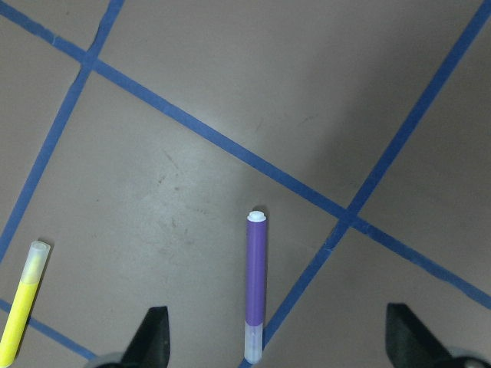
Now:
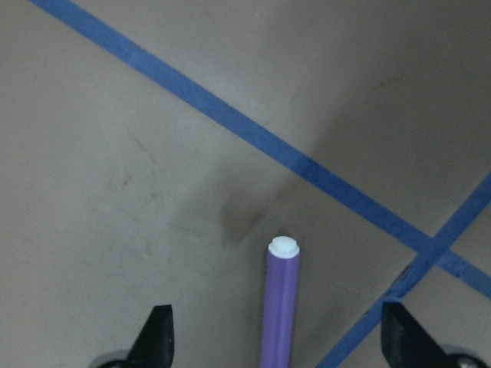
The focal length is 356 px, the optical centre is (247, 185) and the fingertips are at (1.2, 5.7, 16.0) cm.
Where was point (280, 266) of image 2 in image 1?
[253, 227]
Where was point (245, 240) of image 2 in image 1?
[233, 214]
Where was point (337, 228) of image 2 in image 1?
[289, 205]
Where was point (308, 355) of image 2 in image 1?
[278, 293]
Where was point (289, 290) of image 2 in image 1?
[258, 243]
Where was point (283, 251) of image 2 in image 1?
[255, 218]
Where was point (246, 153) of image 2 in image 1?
[232, 161]
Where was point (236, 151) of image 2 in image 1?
[226, 160]
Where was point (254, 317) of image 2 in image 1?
[241, 266]
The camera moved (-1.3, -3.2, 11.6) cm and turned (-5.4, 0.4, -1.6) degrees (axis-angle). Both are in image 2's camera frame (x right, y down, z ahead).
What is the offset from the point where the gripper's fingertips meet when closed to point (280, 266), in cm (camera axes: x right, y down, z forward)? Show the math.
Same point in image 1: (253, 227)
Lens distortion: small
Without the rotation = (253, 227) rotated by (5.4, -0.4, 1.6) degrees = (250, 193)
Shift in y = 193 - 266 = -73 px
Pixels from centre = 193 - 185 = 8 px
Depth = (focal length * move down - pixels from centre * move ahead) / shift = (356 * (-3.2) - 8 * 11.6) / (-73) = (-1139.2 - 92.8) / (-73) = -1232 / (-73) = 16.9 cm
Right of the camera = (x - centre x) * depth / focal length = (280 - 247) * 16.9 / 356 = 1.6 cm
Down from the camera = (y - centre y) * depth / focal length = (266 - 185) * 16.9 / 356 = 3.8 cm
From the fingertips = (right, down, depth) - fingertips = (1.6, 3.8, 16.9) - (1.2, 5.7, 16.0) = (0.4, -1.9, 0.9) cm
If I closed now, would that point be between the fingertips? no
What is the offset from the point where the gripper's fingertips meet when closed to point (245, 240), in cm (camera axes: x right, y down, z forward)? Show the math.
Same point in image 1: (233, 214)
Lens distortion: small
Without the rotation = (233, 214) rotated by (5.4, -0.4, 1.6) degrees = (230, 180)
Shift in y = 180 - 240 = -60 px
Pixels from centre = 180 - 185 = -5 px
Depth = (focal length * move down - pixels from centre * move ahead) / shift = (356 * (-3.2) - (-5) * 11.6) / (-60) = (-1139.2 - (-58)) / (-60) = -1081.2 / (-60) = 18.0 cm
Right of the camera = (x - centre x) * depth / focal length = (245 - 247) * 18.0 / 356 = -0.1 cm
Down from the camera = (y - centre y) * depth / focal length = (240 - 185) * 18.0 / 356 = 2.8 cm
From the fingertips = (right, down, depth) - fingertips = (-0.1, 2.8, 18.0) - (1.2, 5.7, 16.0) = (-1.3, -2.9, 2.0) cm
If I closed now, would that point be between the fingertips? no
